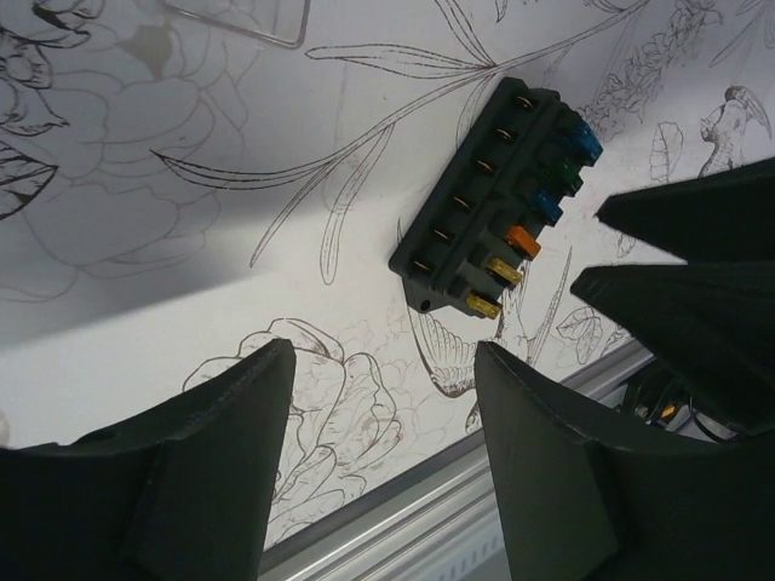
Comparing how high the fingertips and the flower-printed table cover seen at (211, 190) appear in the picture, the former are lower.
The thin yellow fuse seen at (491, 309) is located 0.07 m from the end effector's fingertips.
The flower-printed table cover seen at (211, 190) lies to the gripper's left.
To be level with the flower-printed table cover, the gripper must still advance 0.04 m.
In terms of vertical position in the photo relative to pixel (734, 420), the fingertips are further up.
